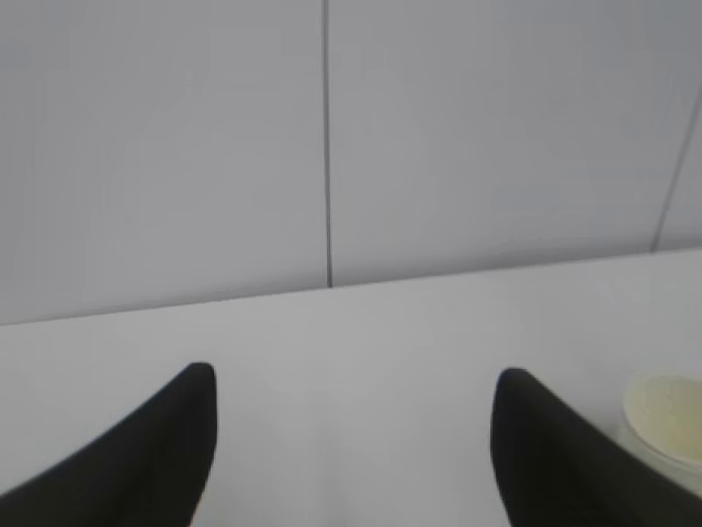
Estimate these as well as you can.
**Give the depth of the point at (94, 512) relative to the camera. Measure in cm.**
6.8

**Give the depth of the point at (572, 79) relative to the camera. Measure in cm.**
54.7

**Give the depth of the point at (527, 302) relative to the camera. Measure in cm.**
54.4

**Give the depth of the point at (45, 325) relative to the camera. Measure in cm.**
54.6

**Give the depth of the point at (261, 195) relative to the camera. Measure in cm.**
55.0

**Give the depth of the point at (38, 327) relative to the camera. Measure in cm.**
54.3

